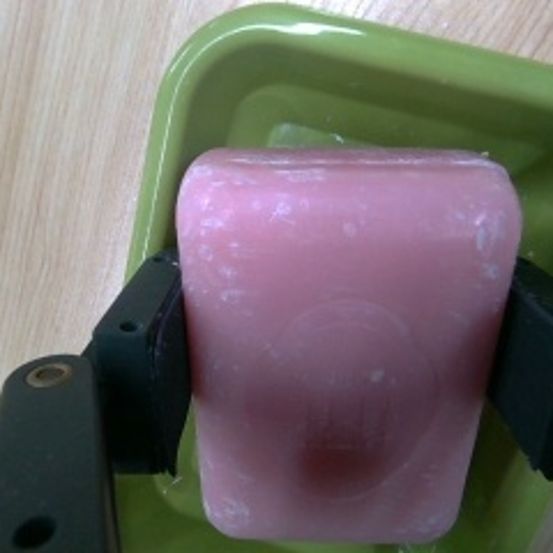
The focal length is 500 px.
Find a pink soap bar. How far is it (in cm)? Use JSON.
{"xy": [349, 245], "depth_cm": 6.9}
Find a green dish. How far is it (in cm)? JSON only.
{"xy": [289, 74], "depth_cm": 10.1}
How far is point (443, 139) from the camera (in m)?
0.095
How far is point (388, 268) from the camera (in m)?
0.070
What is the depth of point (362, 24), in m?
0.083
